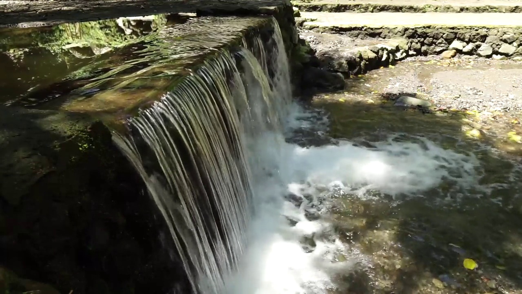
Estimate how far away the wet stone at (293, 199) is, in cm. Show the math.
Opposite edges: (285, 195), (300, 206)
Actual size ≈ 20.6 cm
Size in pixels = sqrt((300 - 285)^2 + (206 - 195)^2) = 19 px
Focal length ≈ 420 px
Distance = focal length * actual size / size in pixels = 420 * 20.6 / 19 = 455.4 cm
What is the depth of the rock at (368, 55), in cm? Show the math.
Opposite edges: (361, 55), (377, 55)
Actual size ≈ 33.6 cm
Size in pixels = 377 - 361 = 16 px
Distance = focal length * actual size / size in pixels = 420 * 33.6 / 16 = 882.0 cm
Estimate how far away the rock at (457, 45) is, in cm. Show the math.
Opposite edges: (448, 47), (466, 44)
Actual size ≈ 43.1 cm
Size in pixels = sqrt((466 - 448)^2 + (47 - 44)^2) = 18 px
Distance = focal length * actual size / size in pixels = 420 * 43.1 / 18 = 1005.7 cm
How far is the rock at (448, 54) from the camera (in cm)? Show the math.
Opposite edges: (440, 54), (456, 53)
Actual size ≈ 38.7 cm
Size in pixels = sqrt((456 - 440)^2 + (54 - 53)^2) = 16 px
Distance = focal length * actual size / size in pixels = 420 * 38.7 / 16 = 1015.9 cm
